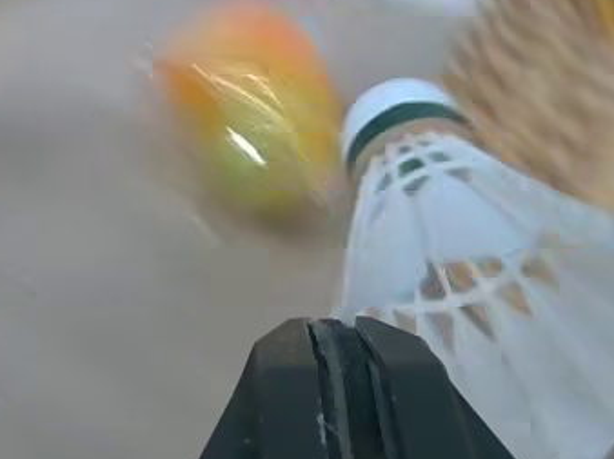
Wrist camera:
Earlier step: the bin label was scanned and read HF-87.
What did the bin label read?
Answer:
The bin label read HF-87.
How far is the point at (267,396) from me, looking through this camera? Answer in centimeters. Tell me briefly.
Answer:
About 7.0 cm.
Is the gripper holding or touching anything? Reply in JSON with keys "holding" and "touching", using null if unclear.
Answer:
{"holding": null, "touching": null}
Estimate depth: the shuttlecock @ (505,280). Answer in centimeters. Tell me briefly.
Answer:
About 14.4 cm from the camera.
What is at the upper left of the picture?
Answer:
It is a blurry, rounded orange and yellow item with a shiny, clear-looking surface.
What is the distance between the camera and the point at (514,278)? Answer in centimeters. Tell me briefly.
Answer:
Maybe 14.5 cm.
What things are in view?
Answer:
A white shuttlecock, a blurry orange and yellow item with a shiny clear surface, a tan textured object and dark gripper jaws are in view.
